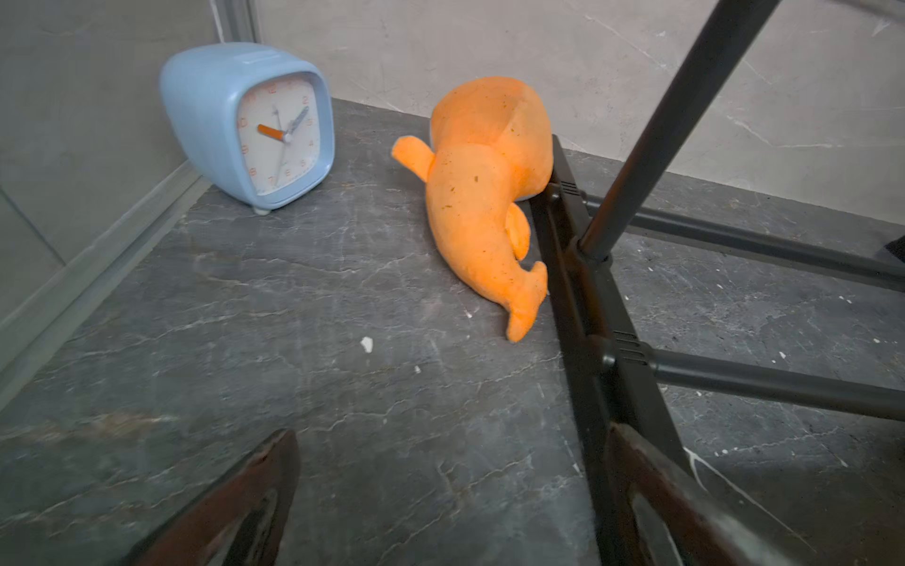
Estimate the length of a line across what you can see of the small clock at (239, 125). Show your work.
Physical size ≈ 10.1 cm
Edge pixels: (182, 149), (328, 91)
Apparent size = √((328 - 182)² + (149 - 91)²) = 157 px
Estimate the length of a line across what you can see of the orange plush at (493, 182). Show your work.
Physical size ≈ 16.9 cm
Edge pixels: (449, 92), (546, 290)
Apparent size = √((546 - 449)² + (290 - 92)²) = 220 px
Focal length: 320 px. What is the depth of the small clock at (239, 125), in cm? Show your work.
Depth = focal length · physical size / apparent size = 320 · 10.1 / 157 = 20.6 cm
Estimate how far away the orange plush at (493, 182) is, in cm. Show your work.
Depth = focal length · physical size / apparent size = 320 · 16.9 / 220 = 24.6 cm
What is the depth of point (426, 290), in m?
0.221
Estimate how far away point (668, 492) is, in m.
0.069
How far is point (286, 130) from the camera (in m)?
0.231
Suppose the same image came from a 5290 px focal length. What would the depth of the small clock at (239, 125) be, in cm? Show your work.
Depth = focal length · physical size / apparent size = 5290 · 10.1 / 157 = 340.3 cm
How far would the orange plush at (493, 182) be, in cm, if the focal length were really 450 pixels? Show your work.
Depth = focal length · physical size / apparent size = 450 · 16.9 / 220 = 34.6 cm
